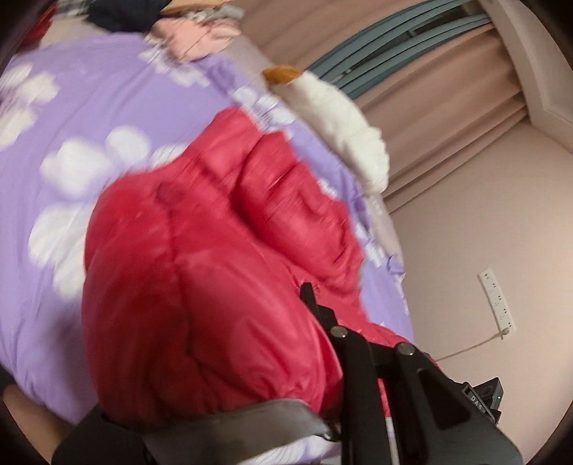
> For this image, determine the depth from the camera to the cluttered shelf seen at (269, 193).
I don't see any cluttered shelf in this image.
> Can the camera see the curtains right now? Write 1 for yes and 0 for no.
1
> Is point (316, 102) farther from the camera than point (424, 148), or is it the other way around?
Point (424, 148).
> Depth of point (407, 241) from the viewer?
1.42 m.
